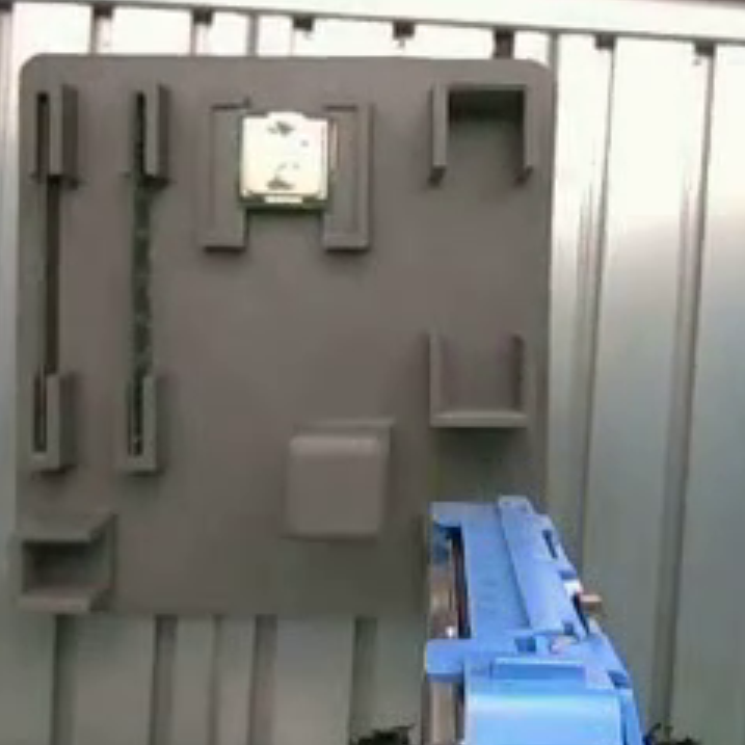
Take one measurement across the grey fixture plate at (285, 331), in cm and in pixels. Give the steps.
Actual span ≈ 21.8 cm
Opposite edges: (277, 619), (287, 58)
Apparent span = sqrt((287 - 277)^2 + (619 - 58)^2) = 561 px
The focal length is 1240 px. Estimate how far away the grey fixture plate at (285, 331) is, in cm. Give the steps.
Distance = focal length * actual span / apparent span = 1240 * 21.8 / 561 = 48.2 cm
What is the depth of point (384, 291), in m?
0.480
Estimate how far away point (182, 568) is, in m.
0.482
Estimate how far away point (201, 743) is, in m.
0.489
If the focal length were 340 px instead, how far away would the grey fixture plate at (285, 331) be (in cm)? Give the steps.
Distance = focal length * actual span / apparent span = 340 * 21.8 / 561 = 13.2 cm
